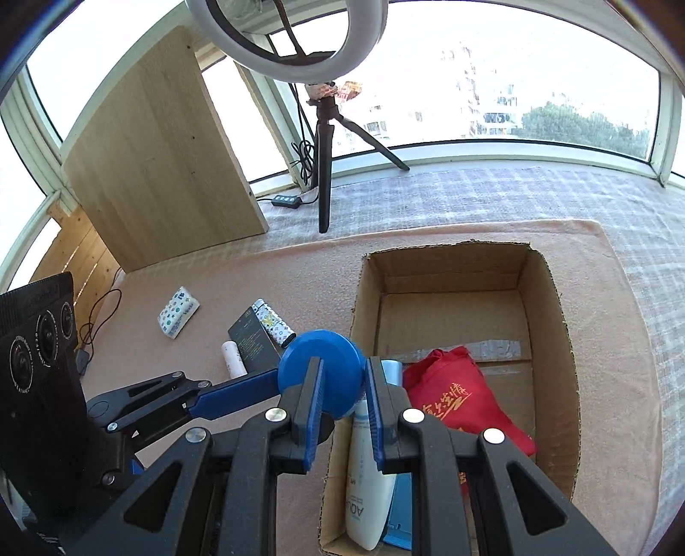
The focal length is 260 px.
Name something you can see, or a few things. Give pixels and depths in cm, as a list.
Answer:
- red bag (454,398): 16.2 cm
- white bottle (368,483): 14.3 cm

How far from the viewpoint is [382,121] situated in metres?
0.400

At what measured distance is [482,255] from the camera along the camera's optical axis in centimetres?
21.8

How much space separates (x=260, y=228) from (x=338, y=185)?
0.159m

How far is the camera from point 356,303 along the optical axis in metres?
0.215

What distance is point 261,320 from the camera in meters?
0.311

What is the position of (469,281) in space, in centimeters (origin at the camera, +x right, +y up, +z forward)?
(12.6, 1.6, 24.6)

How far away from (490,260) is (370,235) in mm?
169

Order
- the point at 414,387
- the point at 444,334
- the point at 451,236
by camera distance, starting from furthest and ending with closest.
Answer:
the point at 451,236 → the point at 444,334 → the point at 414,387

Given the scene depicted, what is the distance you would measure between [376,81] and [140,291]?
2.183ft

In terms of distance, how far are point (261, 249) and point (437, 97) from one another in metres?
0.411

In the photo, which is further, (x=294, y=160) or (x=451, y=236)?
(x=294, y=160)

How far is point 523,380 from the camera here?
0.620ft

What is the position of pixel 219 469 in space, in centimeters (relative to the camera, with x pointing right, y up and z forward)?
(-3.8, -5.2, 6.1)

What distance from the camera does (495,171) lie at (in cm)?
36.1

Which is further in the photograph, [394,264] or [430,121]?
[430,121]

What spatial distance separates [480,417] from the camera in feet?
0.488

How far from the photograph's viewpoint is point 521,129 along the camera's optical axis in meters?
0.343
